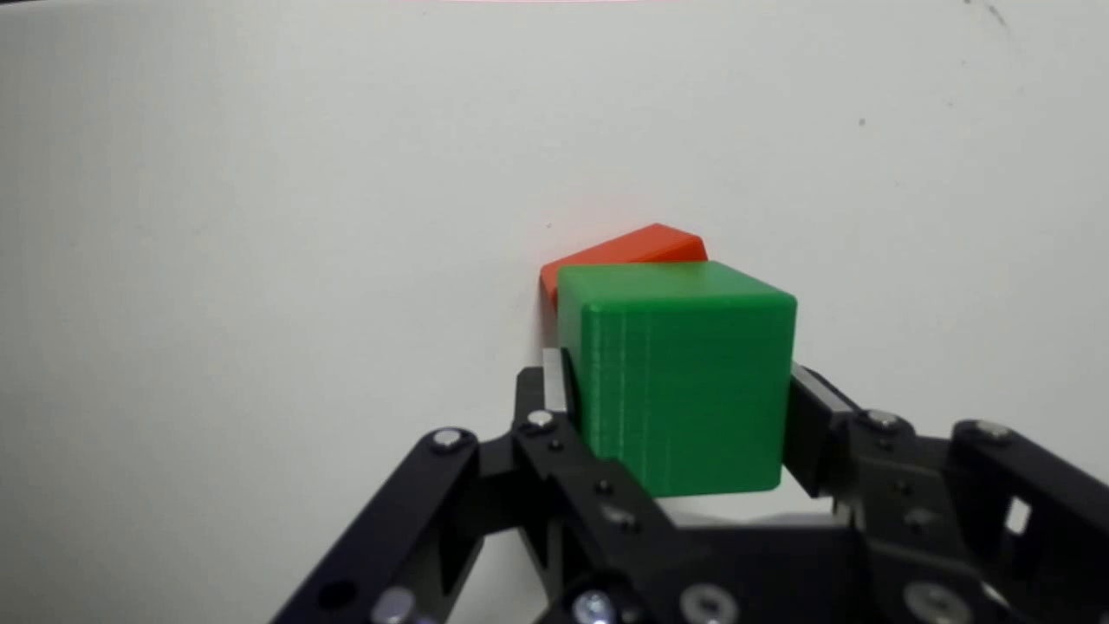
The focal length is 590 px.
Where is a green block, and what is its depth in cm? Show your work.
Pixel: (676, 330)
Opposite edges: (577, 381), (789, 376)
Size in pixels = sqrt((789 - 577)^2 + (381 - 376)^2) = 212 px
Real size: about 5.1 cm
Depth = focal length * real size / size in pixels = 590 * 5.1 / 212 = 14.2 cm
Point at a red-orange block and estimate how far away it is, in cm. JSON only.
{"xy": [656, 243], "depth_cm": 19.9}
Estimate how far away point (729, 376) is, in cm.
14.3
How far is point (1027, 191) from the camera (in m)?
0.24
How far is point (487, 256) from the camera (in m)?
0.23
